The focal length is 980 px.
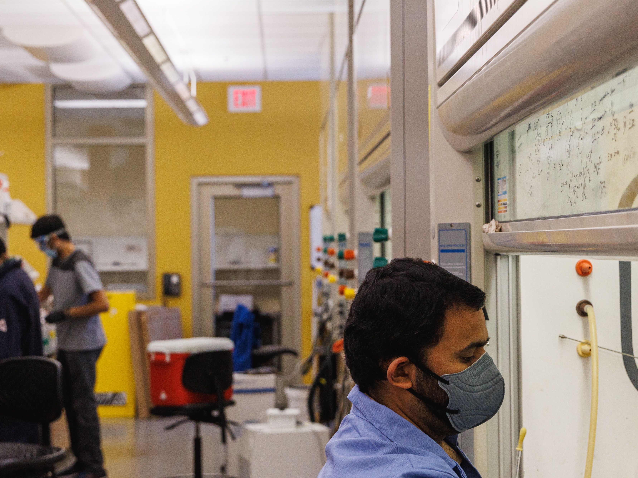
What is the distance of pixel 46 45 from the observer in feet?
24.9

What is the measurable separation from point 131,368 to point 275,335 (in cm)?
159

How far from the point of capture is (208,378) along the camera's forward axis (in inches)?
235

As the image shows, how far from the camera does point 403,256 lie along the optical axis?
2.62 metres

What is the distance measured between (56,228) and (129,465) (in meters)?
1.94

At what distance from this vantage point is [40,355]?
475cm

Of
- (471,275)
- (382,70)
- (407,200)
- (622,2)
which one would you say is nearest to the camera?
(622,2)

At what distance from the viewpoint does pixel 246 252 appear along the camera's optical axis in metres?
10.3

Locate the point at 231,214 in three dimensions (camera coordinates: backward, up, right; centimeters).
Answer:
(-1029, 26, -92)

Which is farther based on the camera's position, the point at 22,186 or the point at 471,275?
the point at 22,186

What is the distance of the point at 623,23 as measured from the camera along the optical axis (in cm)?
85

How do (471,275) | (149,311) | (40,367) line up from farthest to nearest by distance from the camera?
(149,311), (40,367), (471,275)

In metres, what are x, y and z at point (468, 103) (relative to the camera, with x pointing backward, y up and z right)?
(-1.50, 0.21, 0.23)

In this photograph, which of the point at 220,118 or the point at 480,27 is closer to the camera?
the point at 480,27

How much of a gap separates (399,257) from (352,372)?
3.24ft

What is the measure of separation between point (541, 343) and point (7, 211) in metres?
5.70

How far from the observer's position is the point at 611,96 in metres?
1.12

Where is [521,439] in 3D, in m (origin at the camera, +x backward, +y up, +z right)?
(-1.81, -0.37, 0.37)

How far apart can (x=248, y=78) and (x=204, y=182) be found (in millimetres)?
1183

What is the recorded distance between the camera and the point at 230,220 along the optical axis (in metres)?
10.3

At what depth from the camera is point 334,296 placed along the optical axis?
5634mm

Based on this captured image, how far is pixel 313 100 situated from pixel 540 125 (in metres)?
8.97

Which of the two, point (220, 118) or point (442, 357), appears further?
point (220, 118)
